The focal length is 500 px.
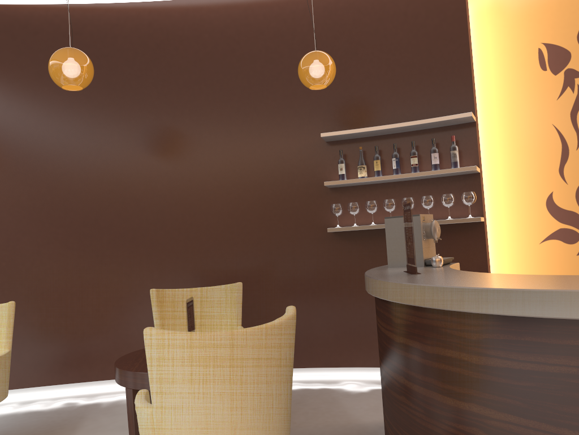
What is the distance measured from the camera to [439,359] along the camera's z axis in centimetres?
219

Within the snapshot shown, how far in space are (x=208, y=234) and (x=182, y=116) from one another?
1202 millimetres

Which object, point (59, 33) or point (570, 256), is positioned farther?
point (59, 33)

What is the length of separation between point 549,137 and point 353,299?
7.84 feet

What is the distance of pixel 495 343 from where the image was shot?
194 centimetres

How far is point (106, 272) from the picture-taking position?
488 centimetres

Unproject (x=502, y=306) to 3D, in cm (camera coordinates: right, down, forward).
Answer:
(79, 33, 186)

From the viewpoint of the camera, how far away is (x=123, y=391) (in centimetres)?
478

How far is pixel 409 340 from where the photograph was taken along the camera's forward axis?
7.83 feet

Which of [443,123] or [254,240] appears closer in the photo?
[443,123]

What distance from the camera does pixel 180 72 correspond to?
5.00m

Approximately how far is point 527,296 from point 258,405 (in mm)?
1132

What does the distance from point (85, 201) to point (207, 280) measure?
1.42 m

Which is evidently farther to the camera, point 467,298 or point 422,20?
point 422,20

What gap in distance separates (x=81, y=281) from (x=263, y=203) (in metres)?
1.91

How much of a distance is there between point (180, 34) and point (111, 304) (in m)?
2.74

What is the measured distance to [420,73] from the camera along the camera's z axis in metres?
4.55

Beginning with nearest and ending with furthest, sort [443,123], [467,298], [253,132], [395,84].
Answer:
[467,298]
[443,123]
[395,84]
[253,132]

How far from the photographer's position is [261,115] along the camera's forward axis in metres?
4.93

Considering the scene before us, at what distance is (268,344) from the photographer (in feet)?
6.89

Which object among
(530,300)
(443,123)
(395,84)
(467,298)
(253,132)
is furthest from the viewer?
(253,132)

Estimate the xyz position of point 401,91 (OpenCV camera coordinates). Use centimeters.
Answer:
(103, -116, 461)

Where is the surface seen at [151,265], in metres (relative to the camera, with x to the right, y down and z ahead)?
(-1.35, 0.47, 4.91)
